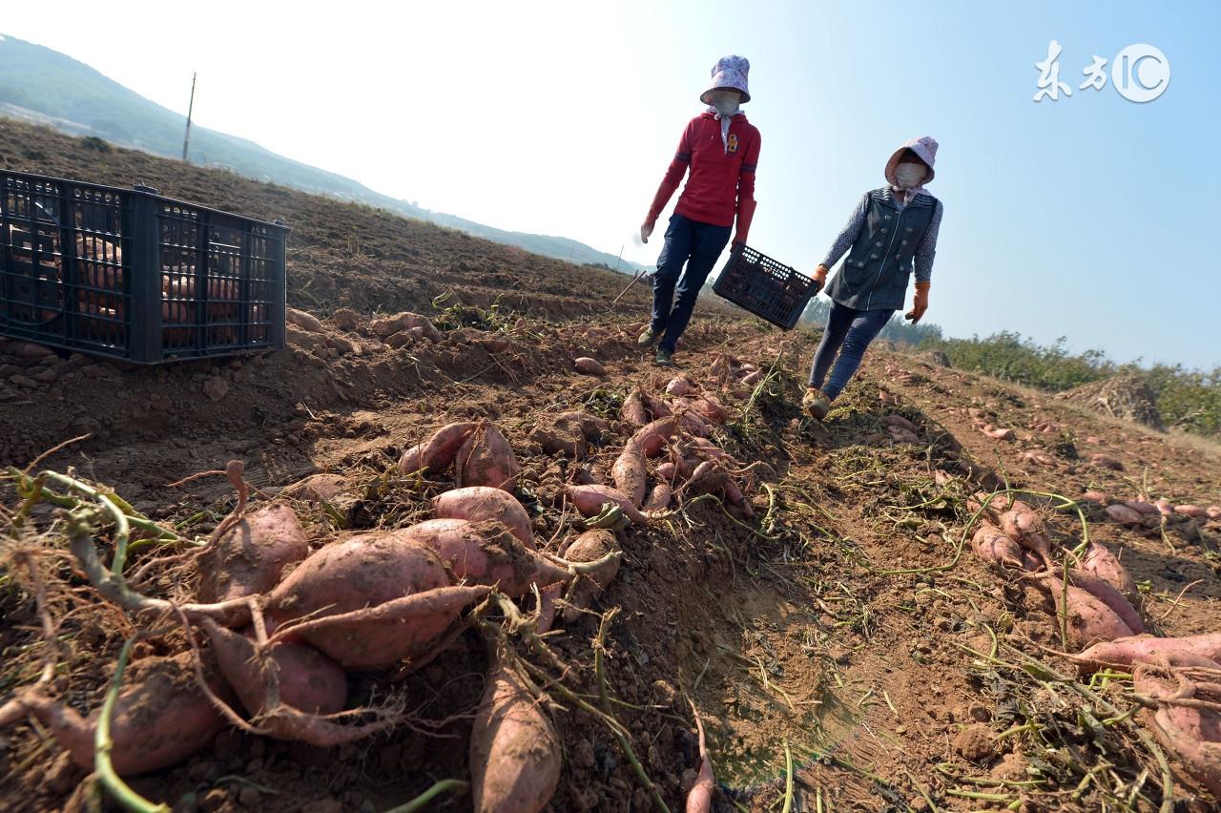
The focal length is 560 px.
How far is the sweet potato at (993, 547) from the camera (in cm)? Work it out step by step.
Edges: (975, 532), (1022, 567)
Actual span ≈ 30.2 cm
Span in pixels = sqrt((1022 - 975)^2 + (567 - 532)^2) = 59 px
Depth = focal length * actual span / span in pixels = 560 * 30.2 / 59 = 286.6 cm
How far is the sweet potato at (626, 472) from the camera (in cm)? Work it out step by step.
Edges: (633, 438), (629, 501)
Actual span ≈ 28.5 cm
Span in pixels = sqrt((633 - 629)^2 + (501 - 438)^2) = 63 px
Depth = focal length * actual span / span in pixels = 560 * 28.5 / 63 = 253.3 cm
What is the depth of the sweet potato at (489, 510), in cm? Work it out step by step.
Edges: (432, 501), (533, 534)
Actual span ≈ 33.7 cm
Span in pixels = sqrt((533 - 432)^2 + (534 - 501)^2) = 106 px
Depth = focal length * actual span / span in pixels = 560 * 33.7 / 106 = 178.0 cm
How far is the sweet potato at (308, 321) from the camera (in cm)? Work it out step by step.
Edges: (285, 311), (325, 330)
Actual span ≈ 30.6 cm
Span in pixels = sqrt((325 - 285)^2 + (330 - 311)^2) = 44 px
Depth = focal length * actual span / span in pixels = 560 * 30.6 / 44 = 389.5 cm
